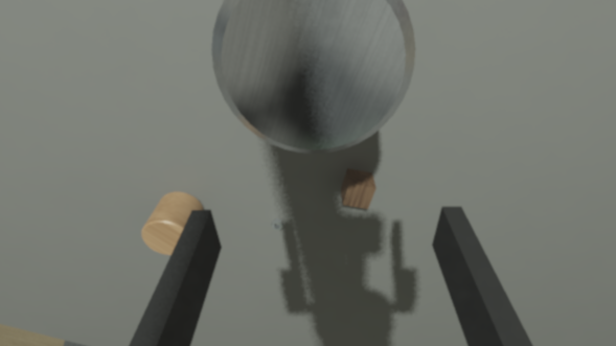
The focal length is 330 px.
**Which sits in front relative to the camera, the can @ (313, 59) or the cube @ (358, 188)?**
The can

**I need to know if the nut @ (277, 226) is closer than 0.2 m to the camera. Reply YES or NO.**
NO

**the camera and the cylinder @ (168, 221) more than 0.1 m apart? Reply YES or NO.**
YES

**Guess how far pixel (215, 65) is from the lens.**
~0.106 m

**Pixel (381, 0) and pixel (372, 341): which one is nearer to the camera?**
Pixel (381, 0)

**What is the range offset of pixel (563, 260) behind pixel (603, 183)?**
~0.055 m

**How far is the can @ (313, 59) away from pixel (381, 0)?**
~0.025 m

